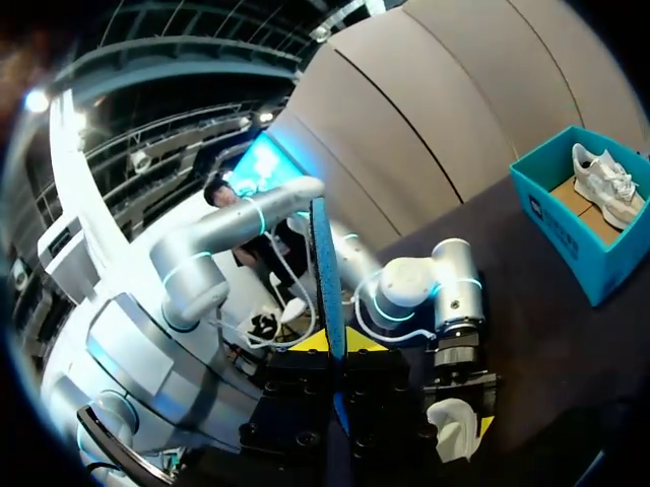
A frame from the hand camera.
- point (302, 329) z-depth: 239.4 cm.
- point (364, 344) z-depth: 9.8 cm.
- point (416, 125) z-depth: 118.8 cm.
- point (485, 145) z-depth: 115.5 cm.
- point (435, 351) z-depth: 32.4 cm.
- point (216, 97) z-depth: 342.2 cm.
